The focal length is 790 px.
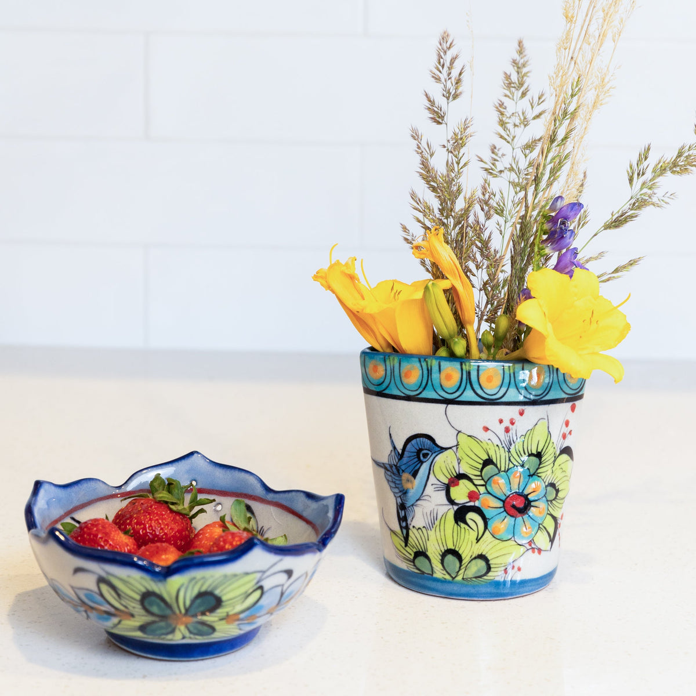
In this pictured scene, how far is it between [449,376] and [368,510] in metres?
0.25

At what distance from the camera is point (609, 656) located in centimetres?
43

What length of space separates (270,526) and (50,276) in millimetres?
1306

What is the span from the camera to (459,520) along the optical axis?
1.59ft

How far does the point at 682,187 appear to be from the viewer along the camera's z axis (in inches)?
61.9

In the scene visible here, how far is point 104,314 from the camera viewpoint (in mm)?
1646

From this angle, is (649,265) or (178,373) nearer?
(178,373)

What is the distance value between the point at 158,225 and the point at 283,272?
0.27 metres

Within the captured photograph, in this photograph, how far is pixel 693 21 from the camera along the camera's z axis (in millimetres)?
1551

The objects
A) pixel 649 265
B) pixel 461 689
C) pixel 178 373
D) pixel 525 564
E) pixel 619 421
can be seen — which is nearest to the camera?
pixel 461 689

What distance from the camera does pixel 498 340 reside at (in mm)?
492

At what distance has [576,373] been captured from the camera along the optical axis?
44cm

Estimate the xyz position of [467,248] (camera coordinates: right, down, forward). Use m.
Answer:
(0.08, -0.06, 0.51)

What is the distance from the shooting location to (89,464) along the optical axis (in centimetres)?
79

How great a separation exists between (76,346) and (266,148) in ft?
1.87

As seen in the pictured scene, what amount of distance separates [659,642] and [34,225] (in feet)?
4.89

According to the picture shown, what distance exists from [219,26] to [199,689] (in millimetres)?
1442

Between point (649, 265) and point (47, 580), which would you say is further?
point (649, 265)

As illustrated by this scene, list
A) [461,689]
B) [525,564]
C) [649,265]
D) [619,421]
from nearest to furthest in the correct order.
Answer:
[461,689]
[525,564]
[619,421]
[649,265]

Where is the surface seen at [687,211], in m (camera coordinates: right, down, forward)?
(0.68, -0.27, 1.58)

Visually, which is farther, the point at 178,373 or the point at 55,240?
the point at 55,240

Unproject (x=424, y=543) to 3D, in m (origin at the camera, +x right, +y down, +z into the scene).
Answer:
(0.05, 0.12, 0.49)

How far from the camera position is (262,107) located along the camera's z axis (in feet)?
5.18
